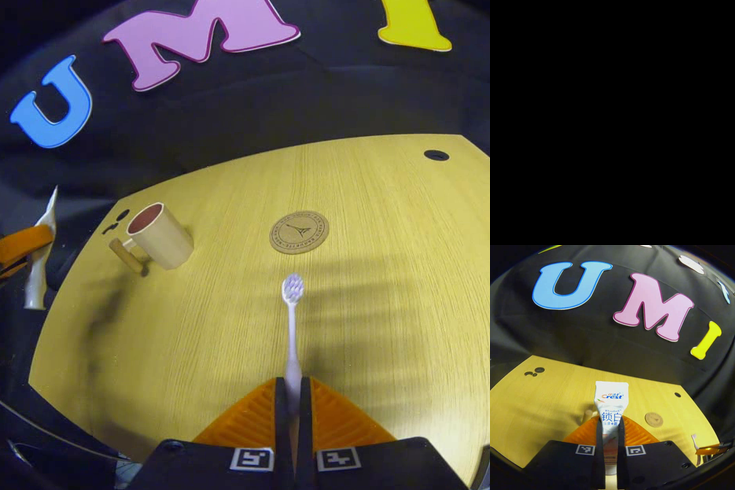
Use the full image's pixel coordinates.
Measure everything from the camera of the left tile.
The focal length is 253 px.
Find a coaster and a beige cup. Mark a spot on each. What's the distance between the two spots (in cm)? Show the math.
Coaster: pixel (299, 232), depth ≈ 38.0 cm
Beige cup: pixel (159, 234), depth ≈ 34.6 cm
Gap in the image plane ≈ 21.0 cm
Depth gap = 38.0 − 34.6 = 3.4 cm
Distance = √(gap in the image plane² + depth gap²) = √(21.0² + 3.4²) = 21.3 cm
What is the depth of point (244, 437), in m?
0.075
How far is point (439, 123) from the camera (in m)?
0.427
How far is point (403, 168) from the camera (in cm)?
41.6
